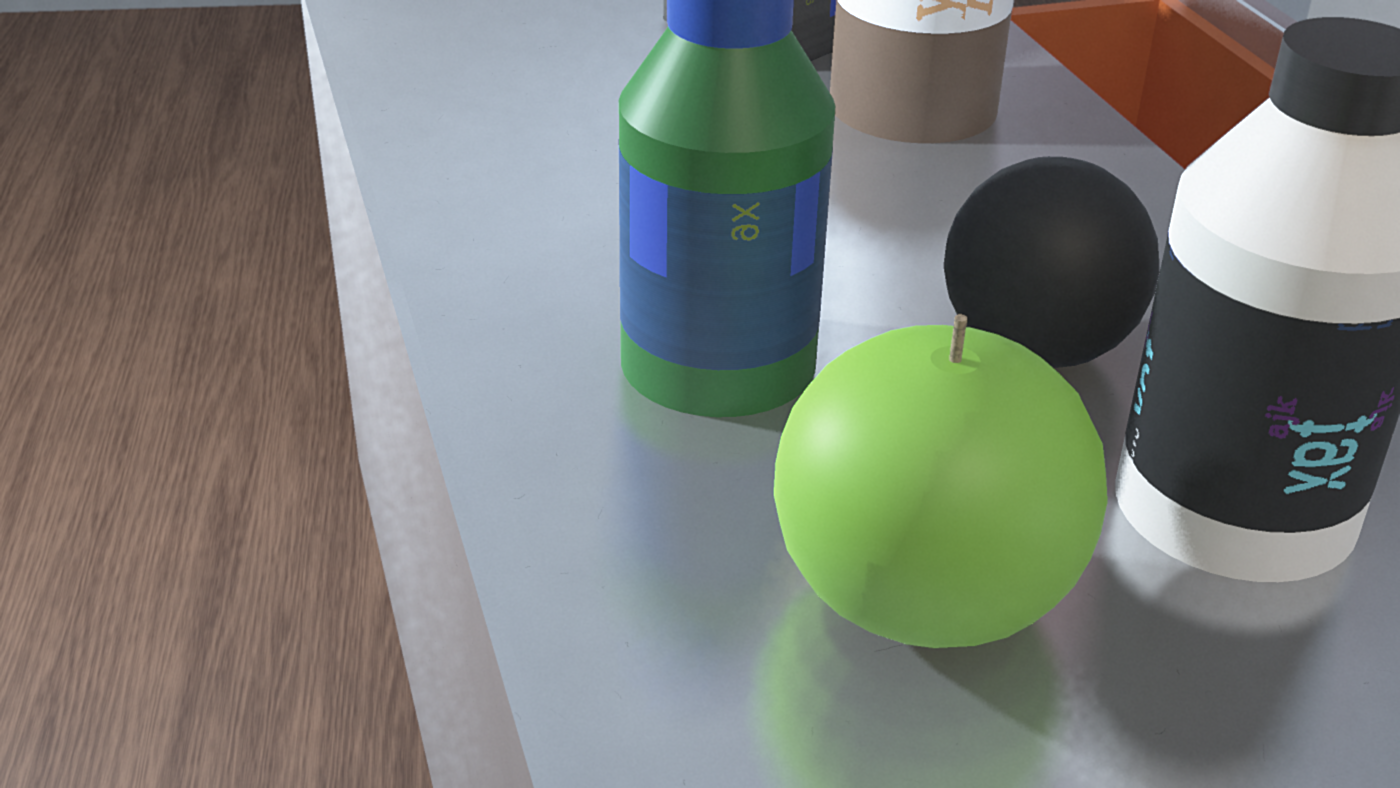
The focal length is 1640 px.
Question: Which is the far one, point (1295, 769) or the ball at (1053, 259)?
Answer: My answer is the ball at (1053, 259).

Question: From the camera, how far is the bottle at (1277, 322)?
Answer: Roughly 0.342 meters.

Question: how far away is point (1173, 110) from the camera in this shot
Answer: I'd say 0.773 meters.

Question: What's nearer the camera in this picture, point (313, 280) or point (796, 650)?
Answer: Point (796, 650) is nearer.

Question: From the camera's point of view, which is nearer: point (178, 147) or point (411, 681)?
Answer: Going with point (411, 681).

Question: What's the distance between point (796, 650) and the ball at (1053, 259)?
Answer: Estimated: 0.125 meters.

Question: Could you estimate how far point (51, 729) is from the camera?
Answer: About 0.664 meters.

